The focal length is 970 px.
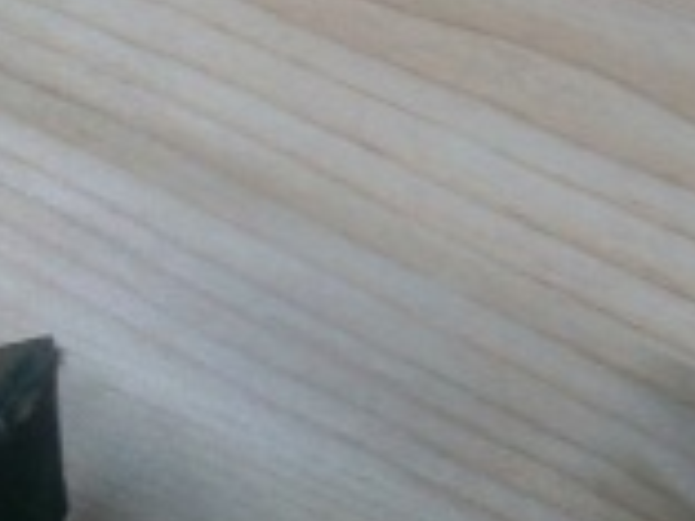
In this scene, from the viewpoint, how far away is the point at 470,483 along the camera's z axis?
0.107 meters

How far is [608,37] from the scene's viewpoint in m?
0.148

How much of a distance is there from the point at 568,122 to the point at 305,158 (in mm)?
37

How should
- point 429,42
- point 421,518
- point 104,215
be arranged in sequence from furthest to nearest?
1. point 429,42
2. point 104,215
3. point 421,518

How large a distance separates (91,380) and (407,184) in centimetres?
4.9

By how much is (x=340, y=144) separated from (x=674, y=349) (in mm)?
51

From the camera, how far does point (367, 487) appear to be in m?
0.106

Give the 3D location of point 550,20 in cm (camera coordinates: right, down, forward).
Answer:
(3.0, -3.5, 15.0)

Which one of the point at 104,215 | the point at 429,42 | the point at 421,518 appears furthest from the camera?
the point at 429,42

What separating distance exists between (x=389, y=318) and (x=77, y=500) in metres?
0.043

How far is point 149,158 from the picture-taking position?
0.431 ft

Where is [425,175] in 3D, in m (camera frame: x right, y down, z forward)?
(0.010, -0.011, 0.132)

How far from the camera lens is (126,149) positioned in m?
0.132

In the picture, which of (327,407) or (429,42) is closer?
(327,407)

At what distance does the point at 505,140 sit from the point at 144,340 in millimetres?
57

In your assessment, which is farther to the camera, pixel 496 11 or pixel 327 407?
pixel 496 11

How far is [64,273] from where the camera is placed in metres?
0.120

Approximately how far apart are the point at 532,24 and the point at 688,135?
0.029 m

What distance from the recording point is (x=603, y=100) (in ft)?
0.464

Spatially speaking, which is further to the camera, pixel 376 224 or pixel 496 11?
pixel 496 11

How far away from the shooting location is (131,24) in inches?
5.74

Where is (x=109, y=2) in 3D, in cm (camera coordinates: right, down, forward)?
(-3.6, -3.9, 14.8)

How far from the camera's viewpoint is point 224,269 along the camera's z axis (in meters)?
0.122
